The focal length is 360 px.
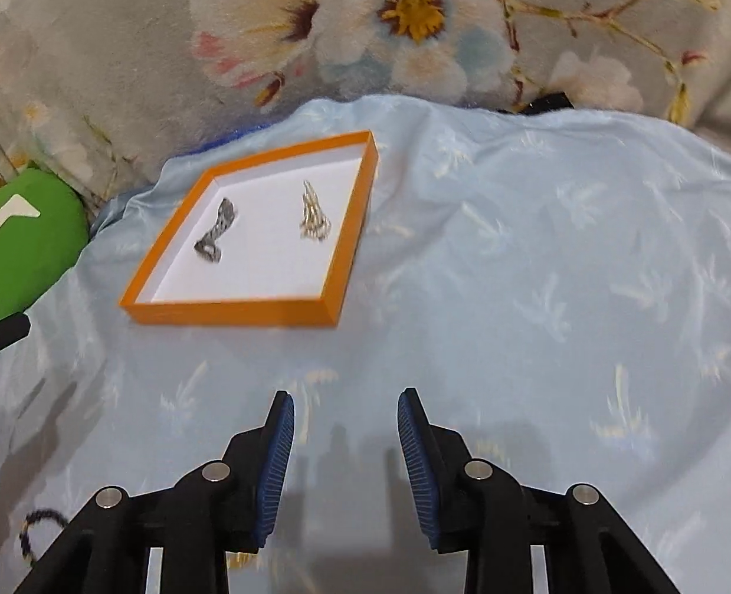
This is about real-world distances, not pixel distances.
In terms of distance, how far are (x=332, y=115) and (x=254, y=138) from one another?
0.302 ft

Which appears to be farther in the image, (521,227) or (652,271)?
(521,227)

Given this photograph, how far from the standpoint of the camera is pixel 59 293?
1.255 ft

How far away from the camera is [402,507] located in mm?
144

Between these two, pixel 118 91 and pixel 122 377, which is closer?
pixel 122 377

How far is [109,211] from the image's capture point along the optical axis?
0.523 metres

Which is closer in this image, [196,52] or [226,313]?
[226,313]

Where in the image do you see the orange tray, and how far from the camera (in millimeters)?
[140,305], 264 millimeters

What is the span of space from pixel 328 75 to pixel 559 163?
272 millimetres

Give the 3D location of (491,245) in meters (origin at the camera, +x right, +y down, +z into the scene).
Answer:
(0.090, -0.037, 0.250)

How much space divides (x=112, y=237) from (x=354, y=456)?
0.484m

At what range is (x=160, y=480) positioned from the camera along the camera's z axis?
0.564ft

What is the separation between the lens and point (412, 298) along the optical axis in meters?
0.230

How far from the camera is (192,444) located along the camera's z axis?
0.189m

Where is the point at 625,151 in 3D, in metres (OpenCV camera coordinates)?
(0.248, -0.140, 0.264)

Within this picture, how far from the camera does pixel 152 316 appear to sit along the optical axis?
0.273 metres

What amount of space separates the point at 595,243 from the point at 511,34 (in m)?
0.258

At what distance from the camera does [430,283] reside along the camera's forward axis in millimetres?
235
